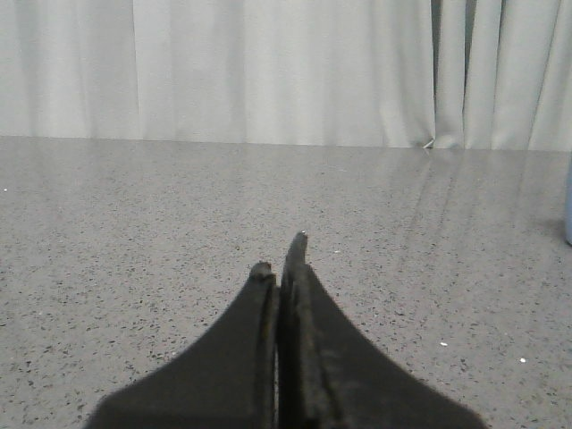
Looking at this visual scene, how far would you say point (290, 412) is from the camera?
0.08m

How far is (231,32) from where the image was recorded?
72.9 cm

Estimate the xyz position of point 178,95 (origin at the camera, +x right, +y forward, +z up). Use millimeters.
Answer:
(-187, 756, 171)

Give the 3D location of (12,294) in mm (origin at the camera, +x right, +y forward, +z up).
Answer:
(-189, 305, -69)

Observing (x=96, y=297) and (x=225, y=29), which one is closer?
(x=96, y=297)

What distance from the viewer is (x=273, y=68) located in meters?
0.75

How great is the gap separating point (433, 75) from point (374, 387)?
0.77 metres

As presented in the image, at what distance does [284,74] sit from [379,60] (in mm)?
163

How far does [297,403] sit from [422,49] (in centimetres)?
75.1

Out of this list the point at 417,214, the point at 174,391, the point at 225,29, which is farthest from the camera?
the point at 225,29

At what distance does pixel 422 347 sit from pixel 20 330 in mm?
243

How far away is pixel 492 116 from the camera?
796mm

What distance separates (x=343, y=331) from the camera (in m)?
0.08

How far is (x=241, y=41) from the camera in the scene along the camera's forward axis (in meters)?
0.73

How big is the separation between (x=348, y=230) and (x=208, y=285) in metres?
0.16

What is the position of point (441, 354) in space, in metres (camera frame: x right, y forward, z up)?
(0.091, 0.259, -0.094)

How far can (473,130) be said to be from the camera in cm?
80.1

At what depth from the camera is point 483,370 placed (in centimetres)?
24.7

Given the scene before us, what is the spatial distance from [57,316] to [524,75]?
79.6 centimetres

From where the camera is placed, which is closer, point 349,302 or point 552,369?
point 552,369

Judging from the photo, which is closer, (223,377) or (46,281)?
(223,377)

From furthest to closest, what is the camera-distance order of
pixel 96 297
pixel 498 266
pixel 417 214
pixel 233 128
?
1. pixel 233 128
2. pixel 417 214
3. pixel 498 266
4. pixel 96 297

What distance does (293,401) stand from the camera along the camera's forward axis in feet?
0.25
